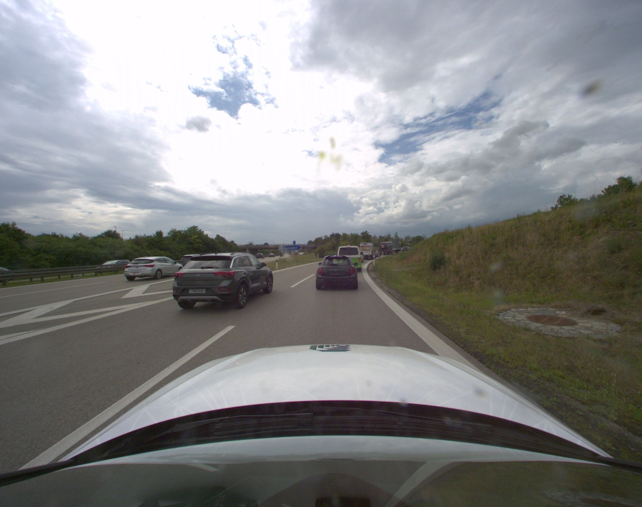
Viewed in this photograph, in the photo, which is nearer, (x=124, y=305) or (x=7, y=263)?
(x=124, y=305)

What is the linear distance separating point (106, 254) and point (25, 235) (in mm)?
10150

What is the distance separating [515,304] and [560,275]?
97.3 inches

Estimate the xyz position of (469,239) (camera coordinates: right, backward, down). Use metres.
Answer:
(10.27, -16.76, -0.97)

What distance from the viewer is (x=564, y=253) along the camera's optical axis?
822 centimetres

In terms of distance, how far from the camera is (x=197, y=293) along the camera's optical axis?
5556mm

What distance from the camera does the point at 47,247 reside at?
3799 cm

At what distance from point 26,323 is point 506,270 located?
1488cm

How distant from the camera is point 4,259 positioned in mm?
29939

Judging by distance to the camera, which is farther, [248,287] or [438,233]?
[438,233]

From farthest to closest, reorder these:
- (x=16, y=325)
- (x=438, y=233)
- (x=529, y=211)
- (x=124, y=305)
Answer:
(x=438, y=233) > (x=529, y=211) > (x=124, y=305) > (x=16, y=325)

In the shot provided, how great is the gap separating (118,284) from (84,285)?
2487 mm

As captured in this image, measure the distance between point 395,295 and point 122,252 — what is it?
193 ft

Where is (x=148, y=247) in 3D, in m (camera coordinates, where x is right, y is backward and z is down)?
(-44.71, -65.13, -1.63)

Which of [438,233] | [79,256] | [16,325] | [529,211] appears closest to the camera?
[16,325]

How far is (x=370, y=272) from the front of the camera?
18275mm

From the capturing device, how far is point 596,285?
605 centimetres

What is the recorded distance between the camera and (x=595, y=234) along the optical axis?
25.9 ft

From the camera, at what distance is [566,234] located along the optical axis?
29.4 feet

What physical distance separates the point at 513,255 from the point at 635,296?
5.53 m

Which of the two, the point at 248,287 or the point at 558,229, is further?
the point at 558,229

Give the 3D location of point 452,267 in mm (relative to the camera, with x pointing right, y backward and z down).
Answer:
(7535, -13863, 808)

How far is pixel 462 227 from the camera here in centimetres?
2353
